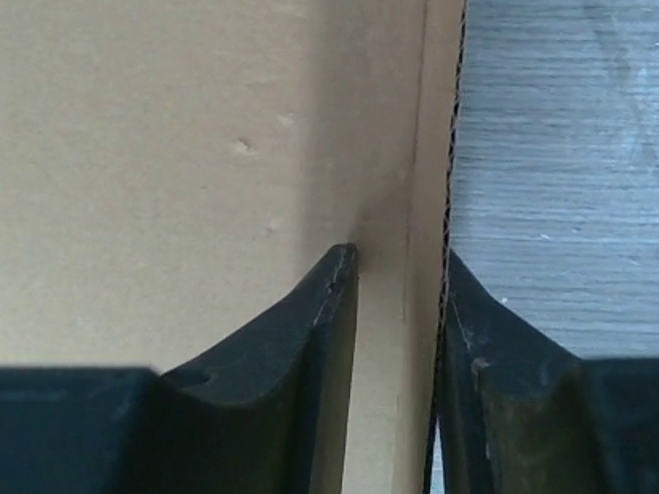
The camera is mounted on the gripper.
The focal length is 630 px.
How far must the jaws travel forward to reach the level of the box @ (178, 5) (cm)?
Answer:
5.9 cm
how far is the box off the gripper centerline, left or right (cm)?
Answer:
left by 5.5 cm
